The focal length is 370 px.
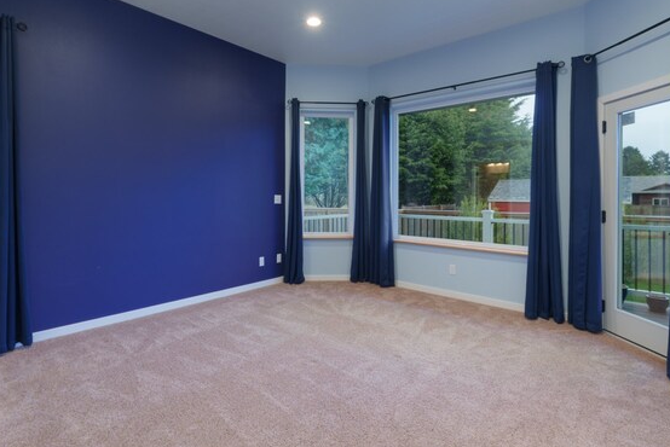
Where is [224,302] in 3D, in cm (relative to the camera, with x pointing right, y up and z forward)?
(-120, -85, 397)

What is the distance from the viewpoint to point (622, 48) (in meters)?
3.02

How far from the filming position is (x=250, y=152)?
444 centimetres

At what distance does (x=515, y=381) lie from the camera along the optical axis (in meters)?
2.43

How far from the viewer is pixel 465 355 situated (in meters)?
2.79

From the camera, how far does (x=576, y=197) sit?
3.39 meters

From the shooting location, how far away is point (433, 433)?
1.89m

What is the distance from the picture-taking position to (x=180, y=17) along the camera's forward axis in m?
3.50

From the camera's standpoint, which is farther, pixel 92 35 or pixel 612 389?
pixel 92 35

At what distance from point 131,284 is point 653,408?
12.7 feet

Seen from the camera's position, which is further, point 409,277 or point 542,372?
point 409,277

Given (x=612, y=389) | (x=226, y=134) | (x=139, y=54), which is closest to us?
(x=612, y=389)

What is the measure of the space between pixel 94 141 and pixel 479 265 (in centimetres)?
398

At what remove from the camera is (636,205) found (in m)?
3.09

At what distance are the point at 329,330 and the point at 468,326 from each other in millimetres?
1247

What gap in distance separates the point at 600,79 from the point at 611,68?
0.39ft

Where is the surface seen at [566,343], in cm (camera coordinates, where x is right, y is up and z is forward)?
(182, -95, 306)

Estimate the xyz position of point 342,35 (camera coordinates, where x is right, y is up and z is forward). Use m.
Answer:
(0.08, 2.01, 3.92)

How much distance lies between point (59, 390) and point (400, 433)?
6.47ft

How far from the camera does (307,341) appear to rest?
2975 mm

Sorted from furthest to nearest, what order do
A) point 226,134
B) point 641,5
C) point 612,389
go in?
point 226,134 → point 641,5 → point 612,389

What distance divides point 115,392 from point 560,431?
2.42 m
